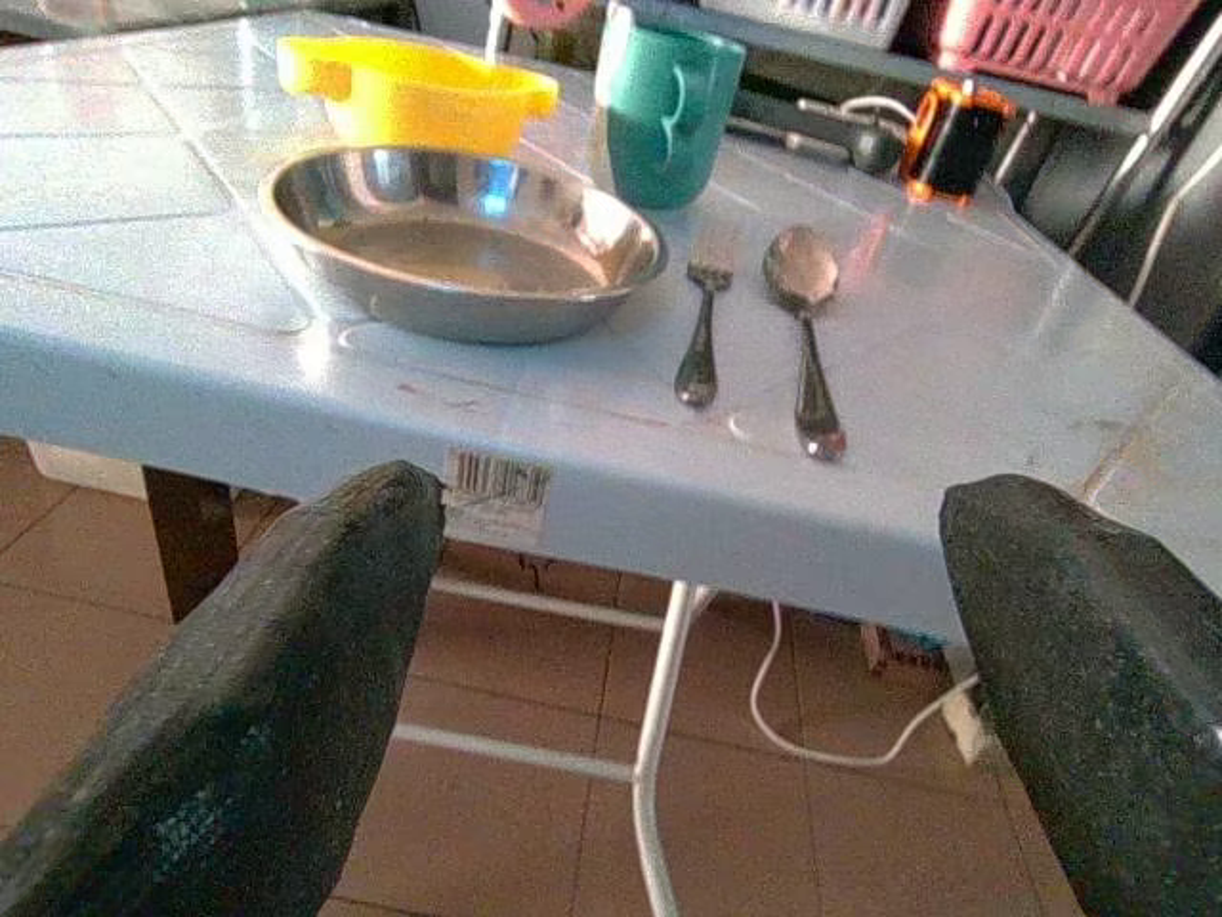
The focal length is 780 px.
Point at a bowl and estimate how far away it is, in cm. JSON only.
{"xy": [455, 247], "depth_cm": 35.2}
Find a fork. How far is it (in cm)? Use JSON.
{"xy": [711, 266], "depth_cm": 40.2}
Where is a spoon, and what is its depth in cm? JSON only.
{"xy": [799, 266], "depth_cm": 39.7}
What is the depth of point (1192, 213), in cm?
84.7
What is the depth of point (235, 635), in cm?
6.2
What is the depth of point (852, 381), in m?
0.336
